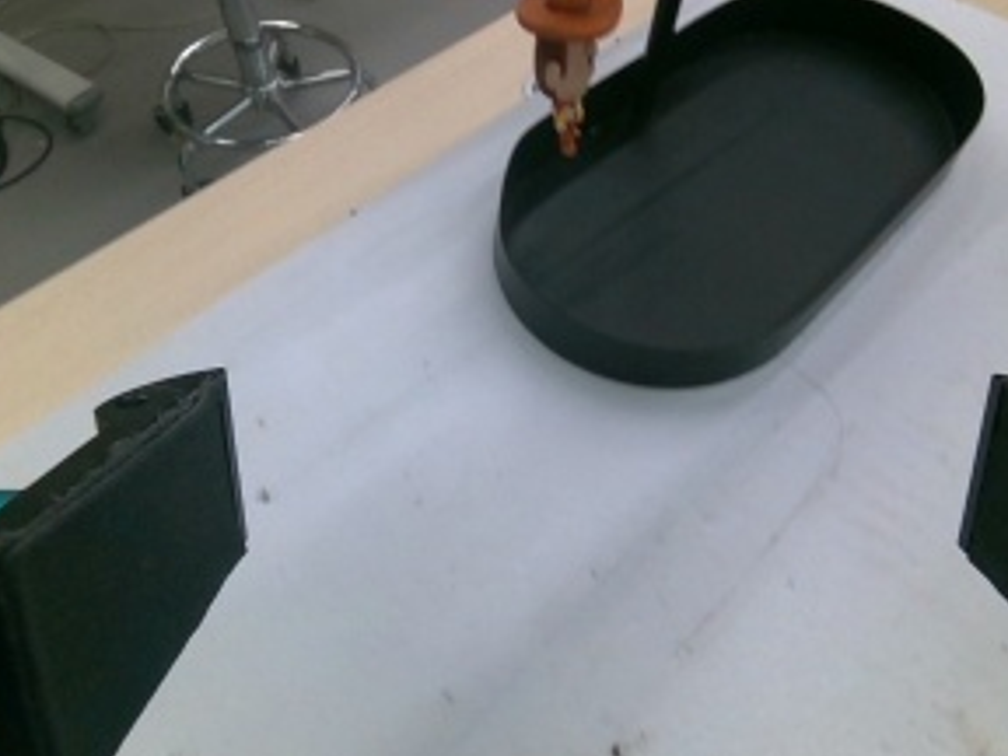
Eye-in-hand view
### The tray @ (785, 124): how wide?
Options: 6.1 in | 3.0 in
6.1 in

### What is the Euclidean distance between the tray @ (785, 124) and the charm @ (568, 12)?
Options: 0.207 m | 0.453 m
0.207 m

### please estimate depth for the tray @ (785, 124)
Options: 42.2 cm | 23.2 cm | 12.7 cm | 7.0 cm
42.2 cm

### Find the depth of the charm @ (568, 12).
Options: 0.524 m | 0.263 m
0.263 m

